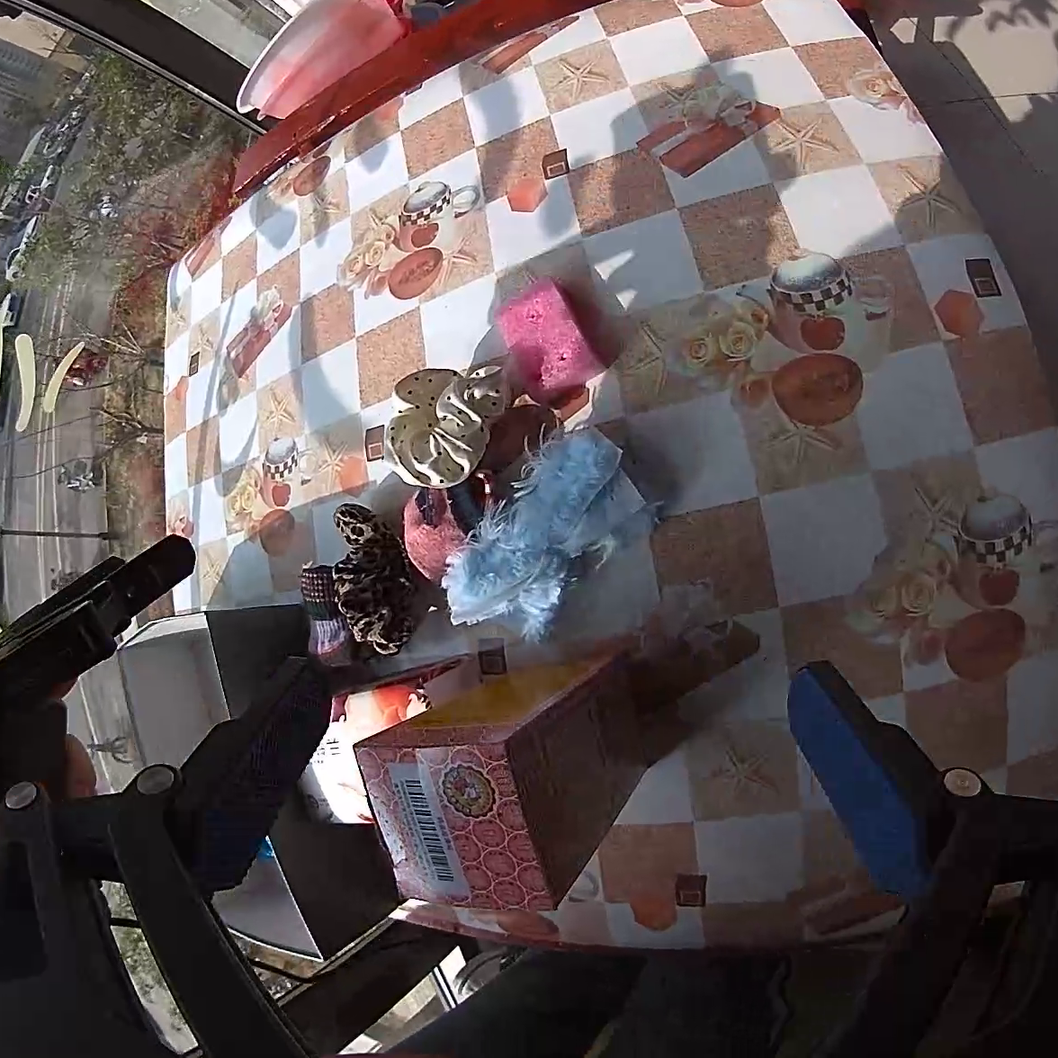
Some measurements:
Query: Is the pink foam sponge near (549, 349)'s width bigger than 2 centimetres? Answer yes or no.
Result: Yes
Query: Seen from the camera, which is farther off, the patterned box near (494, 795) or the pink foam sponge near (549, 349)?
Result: The pink foam sponge
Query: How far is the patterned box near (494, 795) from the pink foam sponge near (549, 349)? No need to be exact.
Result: Around 24 centimetres
